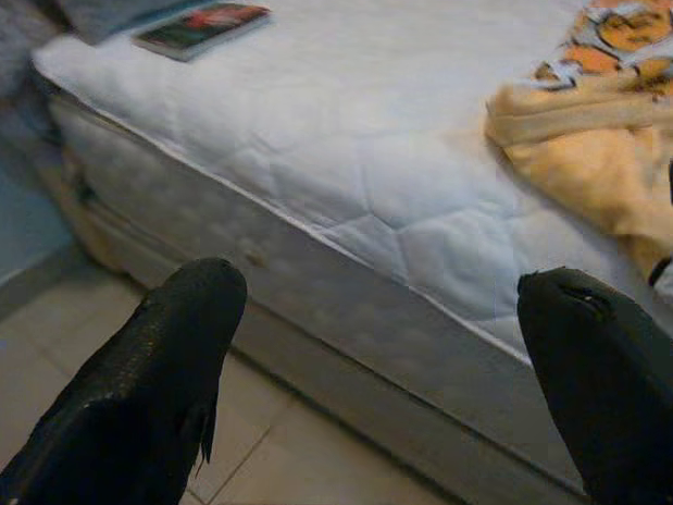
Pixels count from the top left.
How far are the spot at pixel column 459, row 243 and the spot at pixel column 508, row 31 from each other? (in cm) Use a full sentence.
The Euclidean distance from the spot at pixel column 459, row 243 to the spot at pixel column 508, row 31 measures 45.1 centimetres.

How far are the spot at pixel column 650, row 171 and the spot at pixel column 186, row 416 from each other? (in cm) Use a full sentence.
The Euclidean distance from the spot at pixel column 650, row 171 to the spot at pixel column 186, row 416 measures 41.6 centimetres.

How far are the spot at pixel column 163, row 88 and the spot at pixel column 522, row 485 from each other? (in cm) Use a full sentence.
The Euclidean distance from the spot at pixel column 163, row 88 to the spot at pixel column 522, row 485 measures 74.8 centimetres.

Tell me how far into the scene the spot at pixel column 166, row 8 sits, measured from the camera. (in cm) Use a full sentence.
Measured from the camera, the spot at pixel column 166, row 8 is 83.2 centimetres away.

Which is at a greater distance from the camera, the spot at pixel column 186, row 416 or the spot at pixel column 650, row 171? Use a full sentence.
In terms of distance to the camera, between the spot at pixel column 186, row 416 and the spot at pixel column 650, row 171 the larger belongs to the spot at pixel column 650, row 171.

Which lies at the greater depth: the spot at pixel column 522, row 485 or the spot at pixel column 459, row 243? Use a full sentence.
Checking the spot at pixel column 522, row 485 against the spot at pixel column 459, row 243, the farther from the camera turns out to be the spot at pixel column 522, row 485.

